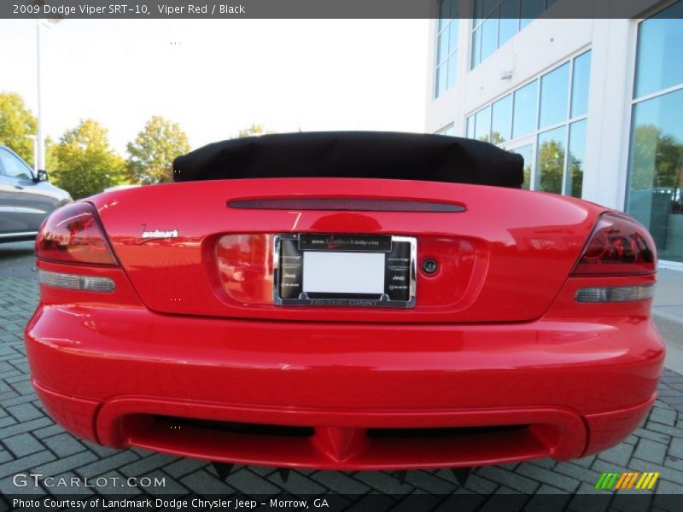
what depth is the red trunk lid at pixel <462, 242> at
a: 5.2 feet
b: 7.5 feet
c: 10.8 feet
a
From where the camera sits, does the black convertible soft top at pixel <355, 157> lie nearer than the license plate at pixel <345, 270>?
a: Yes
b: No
b
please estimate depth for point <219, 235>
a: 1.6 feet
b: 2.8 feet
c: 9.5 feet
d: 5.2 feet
d
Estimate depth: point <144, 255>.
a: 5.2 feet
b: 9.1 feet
a
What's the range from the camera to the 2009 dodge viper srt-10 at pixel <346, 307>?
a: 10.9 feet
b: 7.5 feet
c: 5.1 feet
c
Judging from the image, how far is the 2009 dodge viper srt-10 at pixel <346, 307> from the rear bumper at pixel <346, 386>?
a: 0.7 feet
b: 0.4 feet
a
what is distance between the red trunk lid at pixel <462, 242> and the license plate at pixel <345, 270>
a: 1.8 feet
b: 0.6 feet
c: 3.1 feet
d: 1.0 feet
d
